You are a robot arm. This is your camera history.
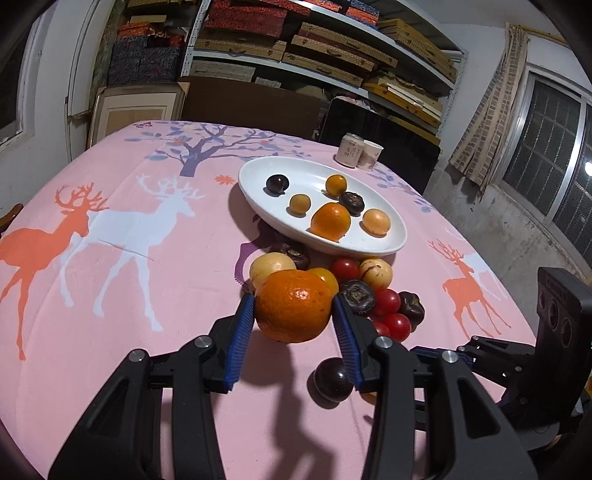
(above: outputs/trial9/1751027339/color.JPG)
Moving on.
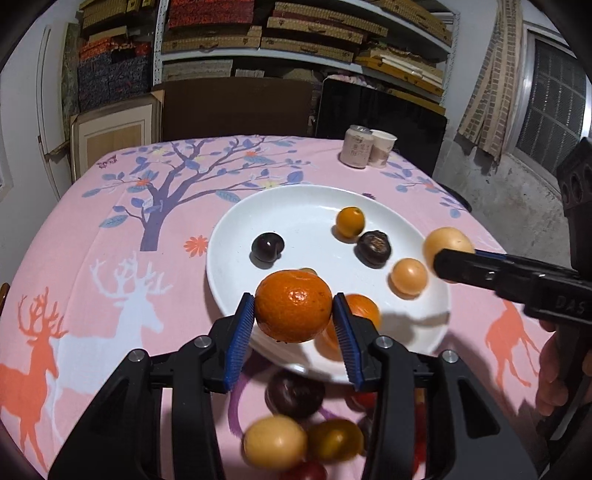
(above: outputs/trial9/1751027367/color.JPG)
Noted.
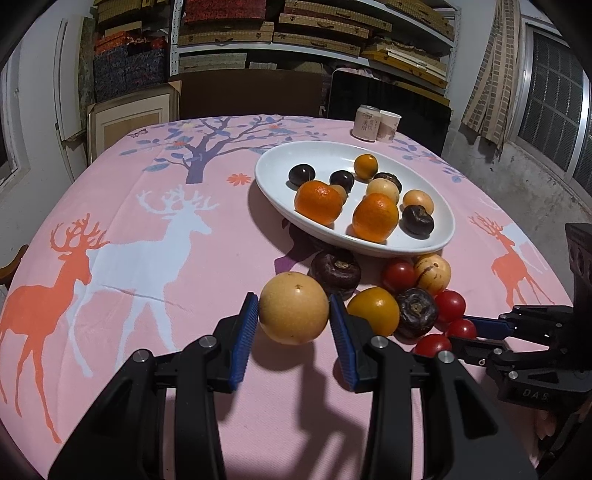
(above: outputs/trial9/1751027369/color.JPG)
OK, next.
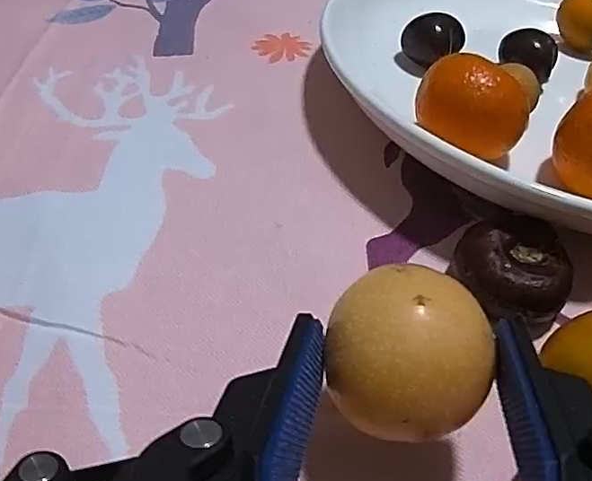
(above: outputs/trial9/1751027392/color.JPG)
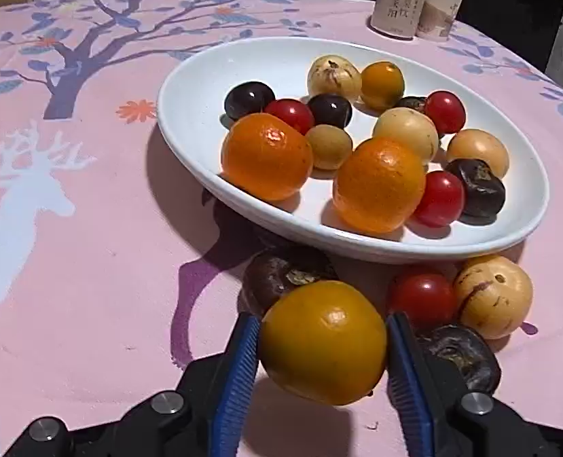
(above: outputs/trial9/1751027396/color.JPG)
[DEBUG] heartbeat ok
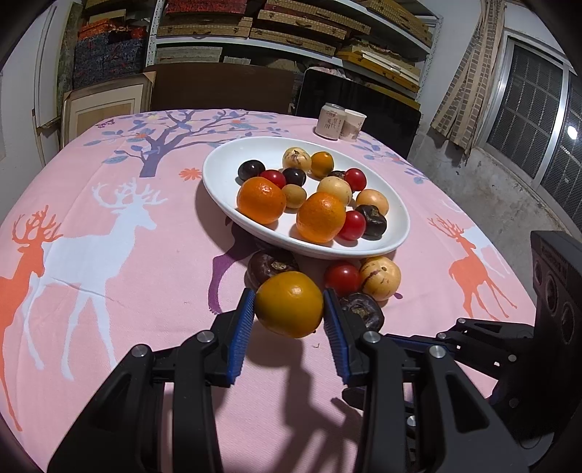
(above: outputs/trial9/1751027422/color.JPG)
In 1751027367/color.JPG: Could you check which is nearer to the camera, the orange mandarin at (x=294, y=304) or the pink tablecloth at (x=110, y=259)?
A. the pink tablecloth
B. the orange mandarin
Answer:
B
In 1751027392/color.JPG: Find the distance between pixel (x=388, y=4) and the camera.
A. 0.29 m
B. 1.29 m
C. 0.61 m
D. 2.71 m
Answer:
A
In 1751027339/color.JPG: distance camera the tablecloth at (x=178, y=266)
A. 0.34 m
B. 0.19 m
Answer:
B
